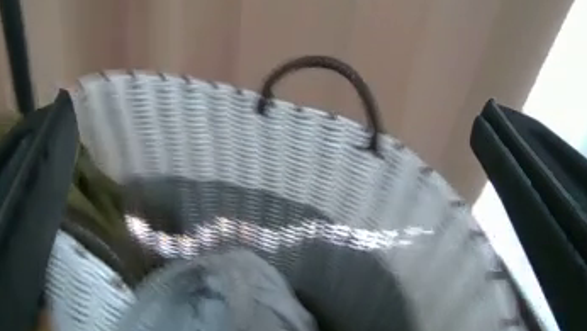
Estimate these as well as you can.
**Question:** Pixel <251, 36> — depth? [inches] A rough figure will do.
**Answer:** Looks like 34 inches.

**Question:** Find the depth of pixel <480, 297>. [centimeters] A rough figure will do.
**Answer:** Maybe 49 centimeters.

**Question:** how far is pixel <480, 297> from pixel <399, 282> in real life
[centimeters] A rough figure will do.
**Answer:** About 12 centimeters apart.

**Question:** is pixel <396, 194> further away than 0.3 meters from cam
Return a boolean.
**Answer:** true

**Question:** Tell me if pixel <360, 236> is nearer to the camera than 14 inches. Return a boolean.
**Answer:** false

